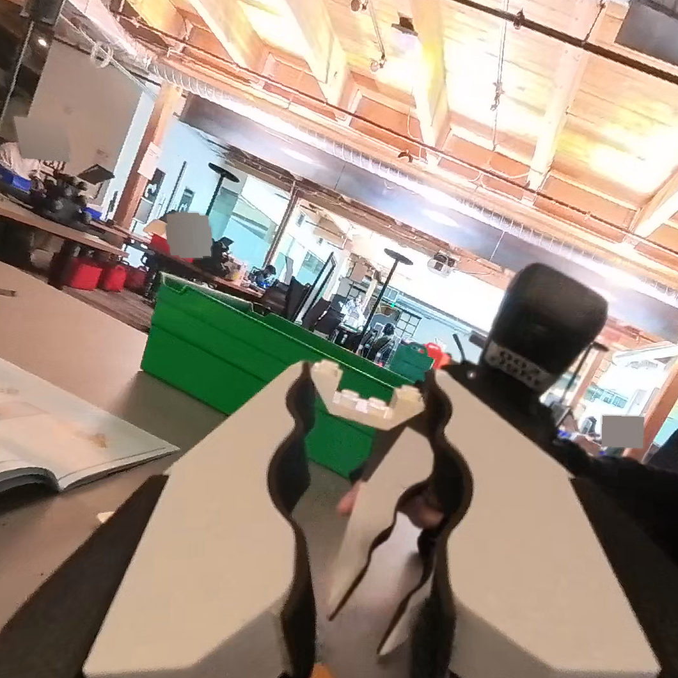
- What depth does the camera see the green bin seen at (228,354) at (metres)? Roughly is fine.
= 0.52
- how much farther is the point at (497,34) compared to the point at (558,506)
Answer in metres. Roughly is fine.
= 4.36
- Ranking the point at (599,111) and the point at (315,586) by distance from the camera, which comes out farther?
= point at (599,111)
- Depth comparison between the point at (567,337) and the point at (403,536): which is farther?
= point at (403,536)
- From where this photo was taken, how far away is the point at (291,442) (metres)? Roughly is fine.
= 0.10
